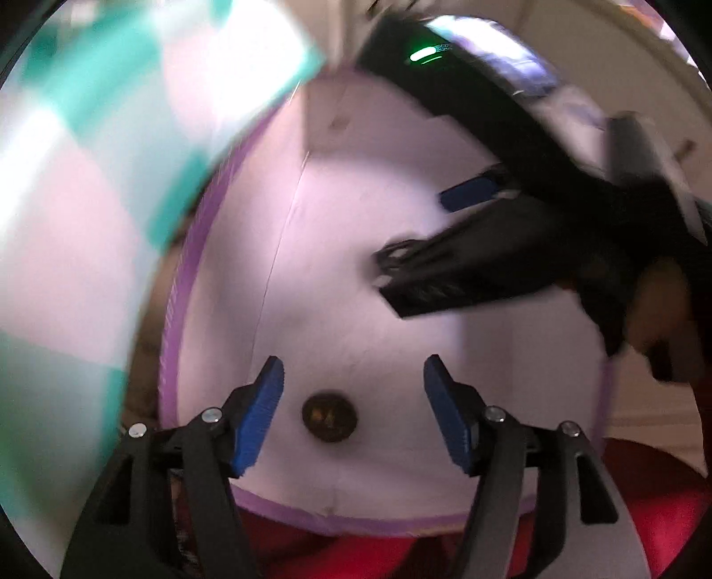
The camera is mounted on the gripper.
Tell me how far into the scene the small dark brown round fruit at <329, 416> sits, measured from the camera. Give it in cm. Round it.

19cm

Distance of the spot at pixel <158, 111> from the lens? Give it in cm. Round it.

7cm

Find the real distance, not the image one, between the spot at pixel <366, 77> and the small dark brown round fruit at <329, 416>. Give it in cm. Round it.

28cm

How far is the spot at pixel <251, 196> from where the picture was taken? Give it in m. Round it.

0.18m

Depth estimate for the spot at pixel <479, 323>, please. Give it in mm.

220mm

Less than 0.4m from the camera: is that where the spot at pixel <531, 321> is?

yes

